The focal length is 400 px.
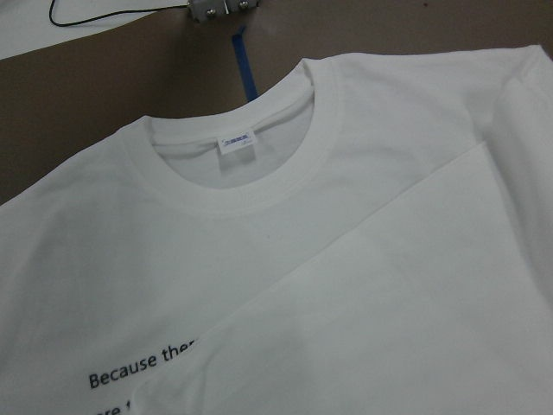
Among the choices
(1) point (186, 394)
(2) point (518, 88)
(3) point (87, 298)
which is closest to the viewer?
(1) point (186, 394)

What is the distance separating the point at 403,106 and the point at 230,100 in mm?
151

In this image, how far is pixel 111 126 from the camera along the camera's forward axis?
0.358 m

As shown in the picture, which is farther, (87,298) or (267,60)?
(267,60)

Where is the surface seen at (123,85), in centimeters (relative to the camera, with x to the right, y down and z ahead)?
(-14.6, -11.4, 37.7)

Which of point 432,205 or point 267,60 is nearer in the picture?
point 432,205

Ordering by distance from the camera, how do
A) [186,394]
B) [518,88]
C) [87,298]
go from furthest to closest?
[518,88]
[87,298]
[186,394]

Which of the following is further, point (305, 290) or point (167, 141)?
point (167, 141)

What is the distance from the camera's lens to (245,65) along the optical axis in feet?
1.226

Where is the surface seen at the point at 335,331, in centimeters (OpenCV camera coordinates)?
(3.9, 8.4, 26.6)

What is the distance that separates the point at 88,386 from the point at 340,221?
207 mm

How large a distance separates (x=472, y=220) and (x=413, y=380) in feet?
0.400

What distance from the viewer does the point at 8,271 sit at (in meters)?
0.307

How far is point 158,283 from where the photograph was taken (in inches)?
11.51

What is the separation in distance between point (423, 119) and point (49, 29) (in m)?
0.550

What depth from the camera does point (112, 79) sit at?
1.253 feet

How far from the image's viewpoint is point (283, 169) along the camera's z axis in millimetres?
324

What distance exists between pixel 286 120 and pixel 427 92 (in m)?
0.123

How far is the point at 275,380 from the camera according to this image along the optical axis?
0.843ft

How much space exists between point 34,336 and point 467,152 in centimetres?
35.1

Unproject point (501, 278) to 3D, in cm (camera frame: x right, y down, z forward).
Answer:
(15.3, 4.9, 27.2)

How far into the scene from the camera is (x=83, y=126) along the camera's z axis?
1.185 feet

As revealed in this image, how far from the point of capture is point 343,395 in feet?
0.815
